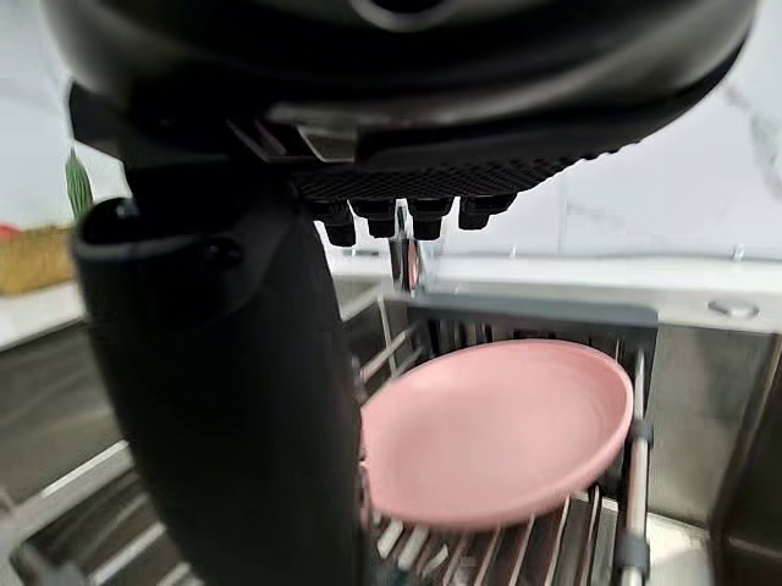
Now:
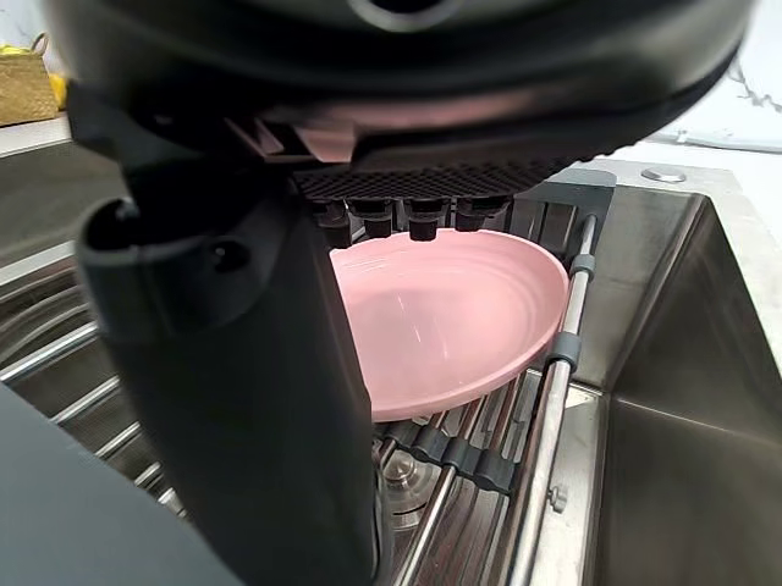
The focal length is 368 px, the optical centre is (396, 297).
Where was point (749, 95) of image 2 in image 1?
out of view
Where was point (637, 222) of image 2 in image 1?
[712, 356]
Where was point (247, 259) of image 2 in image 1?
on the gripper
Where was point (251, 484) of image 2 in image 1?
on the gripper
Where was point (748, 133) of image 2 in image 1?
out of view
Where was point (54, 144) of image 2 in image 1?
hidden
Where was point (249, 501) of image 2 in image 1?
on the gripper
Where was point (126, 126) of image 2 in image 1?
on the gripper
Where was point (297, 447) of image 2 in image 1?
on the gripper
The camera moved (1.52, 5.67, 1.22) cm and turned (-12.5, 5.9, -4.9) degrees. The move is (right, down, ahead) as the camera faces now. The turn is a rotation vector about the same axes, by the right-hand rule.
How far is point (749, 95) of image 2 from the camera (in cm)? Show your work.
In image 1: out of view, so can't triangulate
Depth by eye: about 32.9 cm
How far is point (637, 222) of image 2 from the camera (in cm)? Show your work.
In image 1: (712, 356)
Lens distortion: small
Corrected for the turn = (712, 356) rotated by (12.5, -5.9, 4.9) degrees = (645, 297)
Disparity in y = 297 - 222 = 75 px
Pixels from centre = 297 - 297 = 0 px
Depth = (focal length * move down - pixels from centre * move ahead) / disparity = (368 * 5.67 - 0 * 1.22) / 75 = (2086.56 - 0) / 75 = 2086.56 / 75 = 27.8 cm
